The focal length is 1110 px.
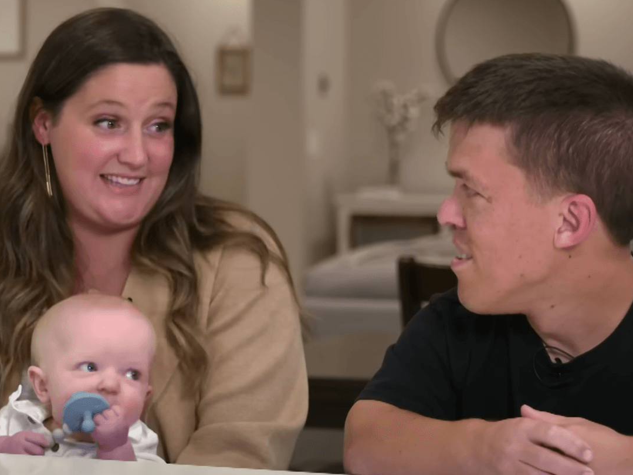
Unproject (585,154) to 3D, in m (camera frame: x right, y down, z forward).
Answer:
(0.28, -0.09, 1.16)

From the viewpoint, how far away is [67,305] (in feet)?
4.62

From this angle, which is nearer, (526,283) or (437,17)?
(526,283)

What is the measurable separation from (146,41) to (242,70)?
5370 mm

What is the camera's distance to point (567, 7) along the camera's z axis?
7317 millimetres

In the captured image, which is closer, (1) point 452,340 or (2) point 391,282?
(1) point 452,340

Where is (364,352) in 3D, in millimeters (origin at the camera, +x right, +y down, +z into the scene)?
(97, 234, 2270)

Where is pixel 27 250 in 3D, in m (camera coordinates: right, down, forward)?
(-0.42, 0.02, 1.63)

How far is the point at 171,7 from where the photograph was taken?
6.96m

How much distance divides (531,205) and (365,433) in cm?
31

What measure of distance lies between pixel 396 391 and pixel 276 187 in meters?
3.90

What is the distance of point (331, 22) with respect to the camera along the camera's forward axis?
6.97 m

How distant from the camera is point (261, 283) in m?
1.61

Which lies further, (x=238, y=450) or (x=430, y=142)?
(x=430, y=142)

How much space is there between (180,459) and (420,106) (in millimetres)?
6235

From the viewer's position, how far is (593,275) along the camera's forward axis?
1198mm

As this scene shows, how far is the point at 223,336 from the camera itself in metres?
1.59

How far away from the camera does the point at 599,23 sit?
734 cm

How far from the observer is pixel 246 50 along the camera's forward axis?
22.5ft

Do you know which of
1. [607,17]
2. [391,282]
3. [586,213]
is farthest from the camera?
[607,17]

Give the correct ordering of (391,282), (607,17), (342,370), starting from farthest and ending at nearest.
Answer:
1. (607,17)
2. (391,282)
3. (342,370)

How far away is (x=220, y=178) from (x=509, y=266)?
19.5 ft

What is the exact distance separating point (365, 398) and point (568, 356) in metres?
0.24
